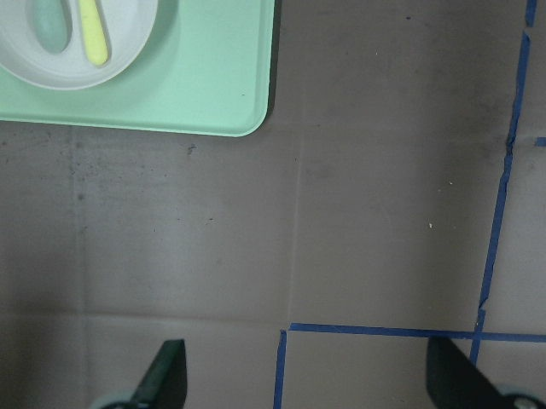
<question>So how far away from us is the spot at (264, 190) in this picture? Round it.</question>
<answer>Around 45 centimeters</answer>
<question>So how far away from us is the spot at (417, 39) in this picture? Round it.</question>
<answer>Around 42 centimeters</answer>
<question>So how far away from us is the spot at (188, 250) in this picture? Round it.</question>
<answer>Around 46 centimeters</answer>
